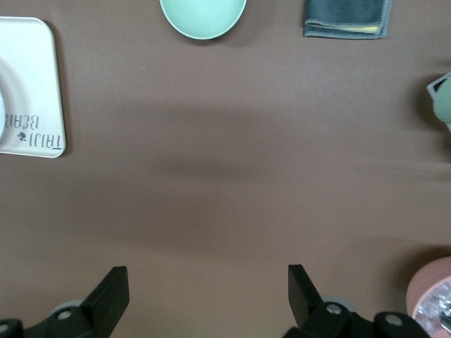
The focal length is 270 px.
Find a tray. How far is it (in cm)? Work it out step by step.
Pixel: (33, 133)
Edge pixels: (33, 17), (33, 155)
Size in pixels = 155 - 17 = 138 px
Actual size: about 27.2 cm
Depth = focal length * actual size / size in pixels = 270 * 27.2 / 138 = 53.2 cm
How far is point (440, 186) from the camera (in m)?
0.466
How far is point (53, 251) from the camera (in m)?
0.652
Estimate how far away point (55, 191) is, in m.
0.606
